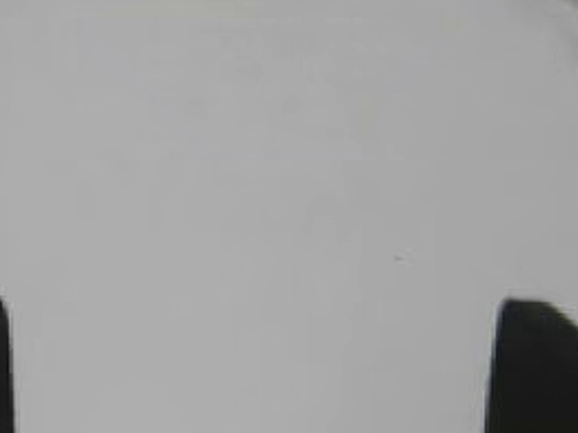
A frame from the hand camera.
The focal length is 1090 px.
Is the surface at (303,287) less than 20 centimetres from the camera? Answer yes or no.
Answer: no
distance from the surface at (201,5) to the surface at (92,72)? A rough figure will do. Don't use digits.
Answer: six centimetres
Quick one: depth of the surface at (118,165)? A rough figure will do. Don't use digits.
Answer: forty-four centimetres
What's the as-the-crow-flies distance from the surface at (405,225) to the surface at (303,287)? A rough figure will do. Don't use digits.
Answer: five centimetres
Determine whether the surface at (34,203) is positioned at a distance of less than 21 centimetres from the camera. Answer yes or no.
Answer: no
From the camera, how far is the surface at (405,225)? A rough figure will do. Don't use digits.
Answer: forty-two centimetres
